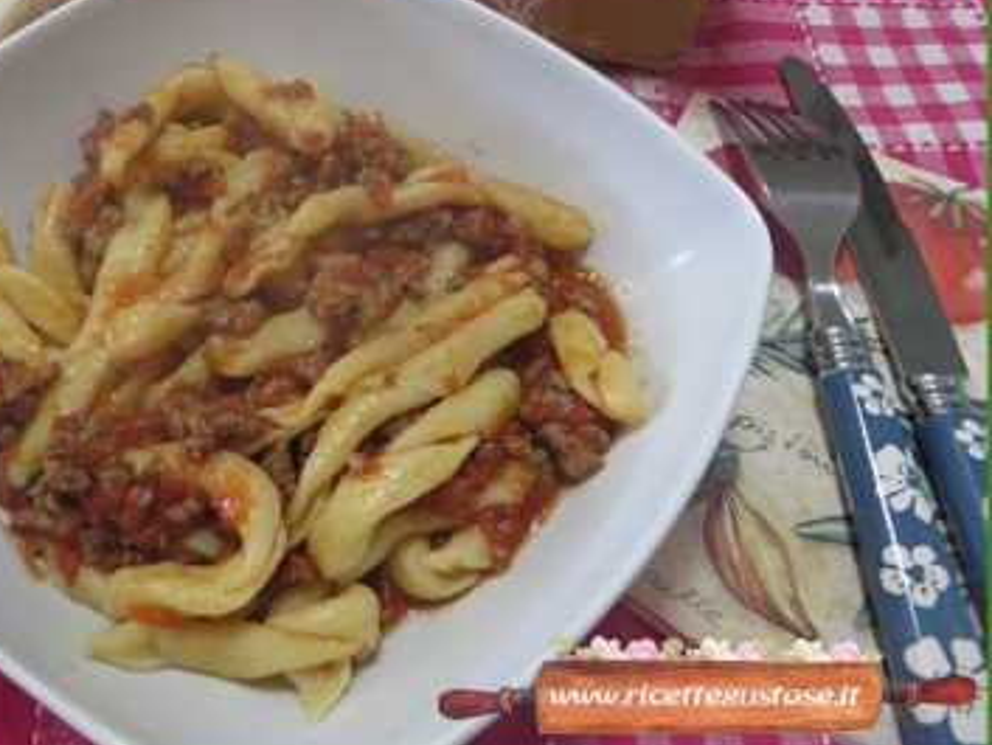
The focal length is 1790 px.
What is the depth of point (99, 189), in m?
0.447
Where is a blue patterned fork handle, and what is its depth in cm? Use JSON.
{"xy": [900, 546], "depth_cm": 41.2}
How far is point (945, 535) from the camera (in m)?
0.414
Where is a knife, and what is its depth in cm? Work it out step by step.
Location: (909, 333)
Opposite edges: (791, 57), (982, 608)
Apparent span = sqrt((982 - 791)^2 + (608 - 57)^2) = 583 px
Real span ≈ 14.9 cm
Distance from the camera = focal length * real span / apparent span = 1790 * 14.9 / 583 = 45.7 cm
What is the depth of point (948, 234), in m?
0.498
